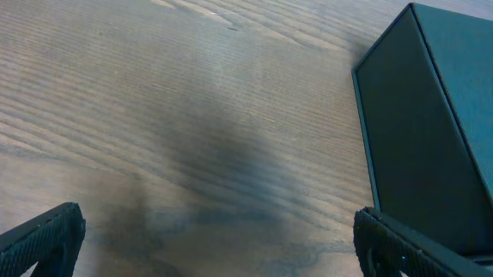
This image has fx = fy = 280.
(1) What move do the gripper fingers need, in their own frame, to reach the box near x=423, y=75?
Solution: right 13.6 cm / up 2.0 cm / forward 11.1 cm
